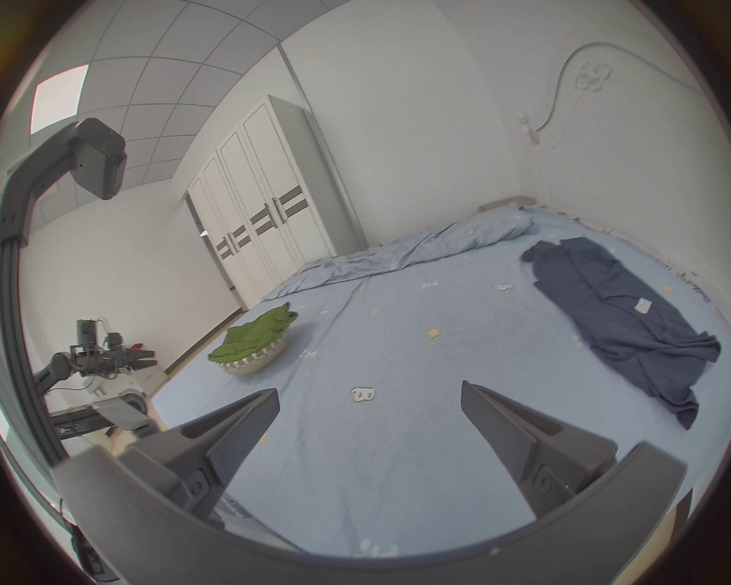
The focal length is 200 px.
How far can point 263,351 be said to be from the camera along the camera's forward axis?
1.613 ft

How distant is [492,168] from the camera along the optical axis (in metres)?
1.30

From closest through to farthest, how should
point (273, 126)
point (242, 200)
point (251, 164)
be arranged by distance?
point (273, 126) → point (251, 164) → point (242, 200)

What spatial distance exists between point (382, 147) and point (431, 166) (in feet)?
1.52

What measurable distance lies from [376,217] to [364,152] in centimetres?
62.0

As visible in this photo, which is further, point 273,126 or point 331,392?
point 273,126

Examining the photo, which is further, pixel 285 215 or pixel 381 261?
pixel 285 215

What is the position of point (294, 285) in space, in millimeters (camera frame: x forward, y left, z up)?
(1207, 444, 50)

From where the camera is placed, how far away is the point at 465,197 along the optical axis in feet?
4.87

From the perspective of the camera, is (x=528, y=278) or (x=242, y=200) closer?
(x=528, y=278)

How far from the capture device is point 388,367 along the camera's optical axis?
0.38m

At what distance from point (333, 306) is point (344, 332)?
0.735 feet

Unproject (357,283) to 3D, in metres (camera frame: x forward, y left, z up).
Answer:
(0.902, 0.035, 0.045)

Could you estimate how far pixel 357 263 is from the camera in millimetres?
1018

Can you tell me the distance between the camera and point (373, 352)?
0.44 metres

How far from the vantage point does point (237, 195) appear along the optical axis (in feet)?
5.25

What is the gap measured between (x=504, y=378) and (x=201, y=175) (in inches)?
110.86

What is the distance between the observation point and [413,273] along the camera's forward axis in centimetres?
76.6

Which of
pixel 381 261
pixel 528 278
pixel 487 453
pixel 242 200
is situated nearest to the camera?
pixel 487 453

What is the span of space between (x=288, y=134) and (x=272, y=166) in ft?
0.95

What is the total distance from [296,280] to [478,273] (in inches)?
41.64

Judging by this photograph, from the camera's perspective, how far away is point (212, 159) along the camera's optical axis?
1461 mm

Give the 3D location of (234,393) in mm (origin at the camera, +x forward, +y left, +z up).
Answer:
(468, 374, -288)
